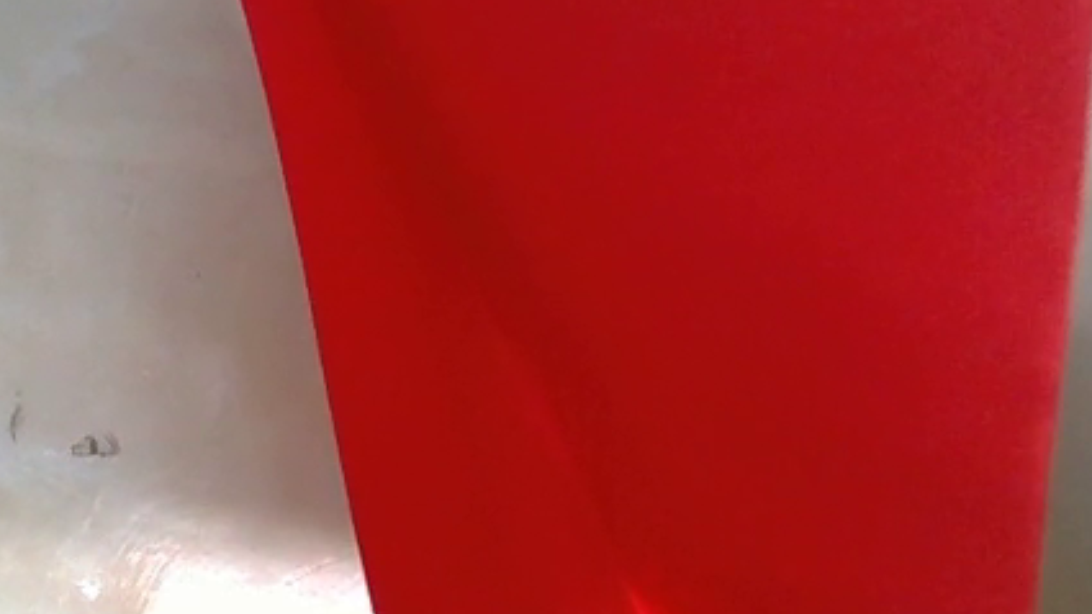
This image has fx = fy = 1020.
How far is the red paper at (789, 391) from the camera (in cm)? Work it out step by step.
Actual size: about 9.0 cm
Edge pixels: (329, 388), (1056, 393)
Size in the image = sqrt((1056 - 329)^2 + (393 - 388)^2) = 727 px
Depth = focal length * actual size / size in the image = 1020 * 9.0 / 727 = 12.6 cm
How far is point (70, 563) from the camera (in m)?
0.128
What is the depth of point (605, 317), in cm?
12.1
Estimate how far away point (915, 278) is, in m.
0.120
